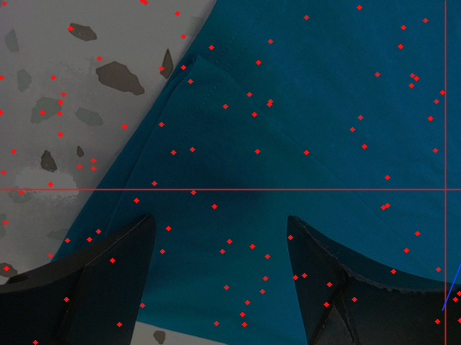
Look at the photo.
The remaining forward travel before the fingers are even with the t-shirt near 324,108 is two inches.
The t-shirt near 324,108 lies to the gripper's right.
